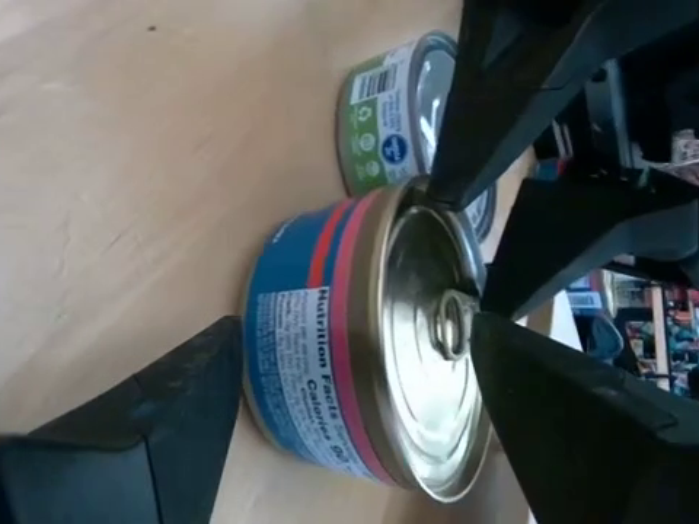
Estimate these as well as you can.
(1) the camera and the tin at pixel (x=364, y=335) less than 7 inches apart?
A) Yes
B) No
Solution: A
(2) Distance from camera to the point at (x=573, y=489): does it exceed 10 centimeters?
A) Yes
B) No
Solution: B
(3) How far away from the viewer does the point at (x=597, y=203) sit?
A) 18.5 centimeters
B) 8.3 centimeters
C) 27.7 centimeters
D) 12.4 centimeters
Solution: A
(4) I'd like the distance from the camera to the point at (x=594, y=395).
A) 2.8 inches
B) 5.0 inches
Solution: A
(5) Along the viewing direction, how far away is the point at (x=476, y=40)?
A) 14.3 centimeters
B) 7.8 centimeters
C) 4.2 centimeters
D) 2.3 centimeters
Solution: A
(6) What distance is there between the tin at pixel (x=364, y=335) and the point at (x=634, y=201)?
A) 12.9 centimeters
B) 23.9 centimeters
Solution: A
